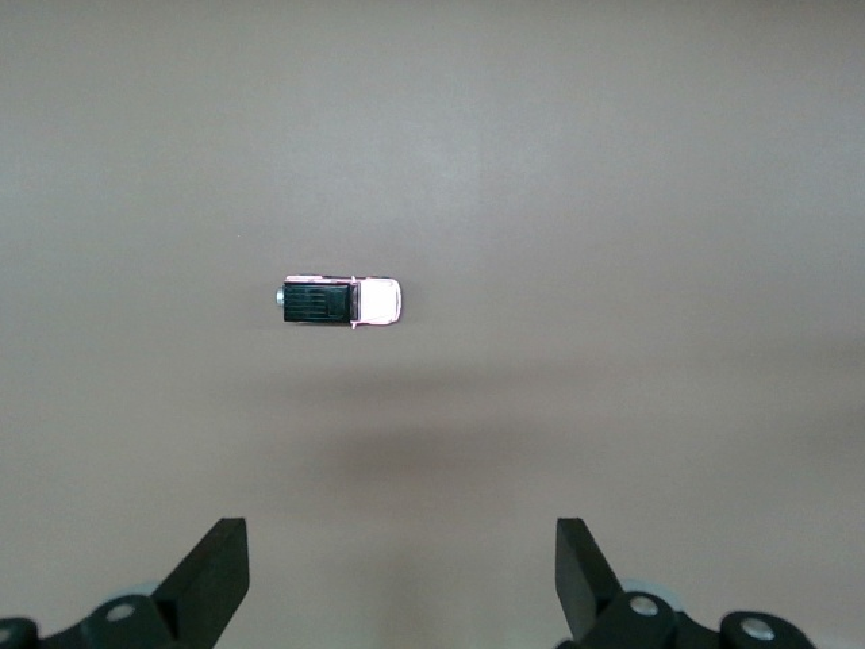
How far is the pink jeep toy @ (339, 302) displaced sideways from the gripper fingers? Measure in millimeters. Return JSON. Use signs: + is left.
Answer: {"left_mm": 92}
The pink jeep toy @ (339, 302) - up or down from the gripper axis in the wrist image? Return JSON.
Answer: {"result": "up"}
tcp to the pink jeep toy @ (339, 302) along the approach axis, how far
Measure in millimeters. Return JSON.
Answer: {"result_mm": 393}
